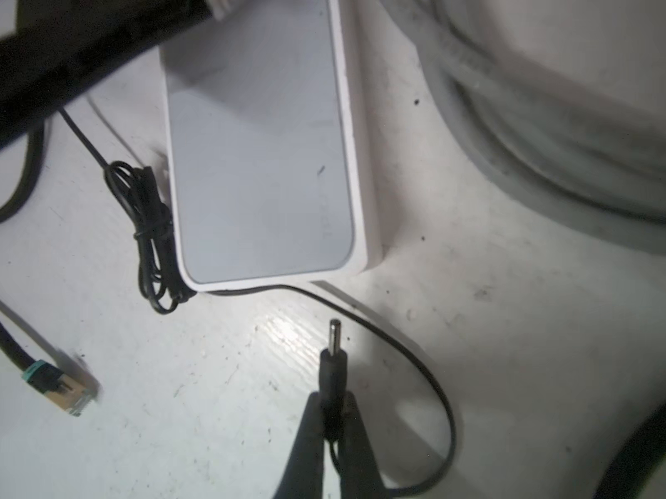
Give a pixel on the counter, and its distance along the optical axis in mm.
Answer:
(279, 333), 111 mm

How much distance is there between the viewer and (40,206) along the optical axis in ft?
0.57

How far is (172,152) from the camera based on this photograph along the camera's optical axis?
10.0 cm

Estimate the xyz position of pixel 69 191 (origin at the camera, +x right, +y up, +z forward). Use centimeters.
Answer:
(-15.4, 3.2, 16.2)

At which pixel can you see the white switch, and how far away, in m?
(262,151), 0.086 m

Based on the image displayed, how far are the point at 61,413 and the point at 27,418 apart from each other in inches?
1.63

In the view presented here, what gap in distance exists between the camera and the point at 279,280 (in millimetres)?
86

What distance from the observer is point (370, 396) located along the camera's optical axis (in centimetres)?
9.8

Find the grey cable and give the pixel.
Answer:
(581, 146)

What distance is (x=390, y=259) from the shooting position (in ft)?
0.31

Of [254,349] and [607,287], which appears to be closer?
[607,287]

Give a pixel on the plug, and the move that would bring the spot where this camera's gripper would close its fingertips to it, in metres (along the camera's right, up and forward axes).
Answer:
(333,359), offset (0.002, 0.018, -0.010)

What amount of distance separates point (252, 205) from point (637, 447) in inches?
4.60

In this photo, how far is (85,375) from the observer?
15.9 cm

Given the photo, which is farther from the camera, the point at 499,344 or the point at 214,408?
the point at 214,408

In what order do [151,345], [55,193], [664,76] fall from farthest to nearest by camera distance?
[55,193]
[151,345]
[664,76]

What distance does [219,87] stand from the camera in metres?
0.09

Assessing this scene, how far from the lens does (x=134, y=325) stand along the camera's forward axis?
5.64 inches

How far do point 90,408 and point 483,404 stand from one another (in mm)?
201

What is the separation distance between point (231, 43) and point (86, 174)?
0.418 ft

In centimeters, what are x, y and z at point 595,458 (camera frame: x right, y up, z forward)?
(7.0, -5.2, 7.6)
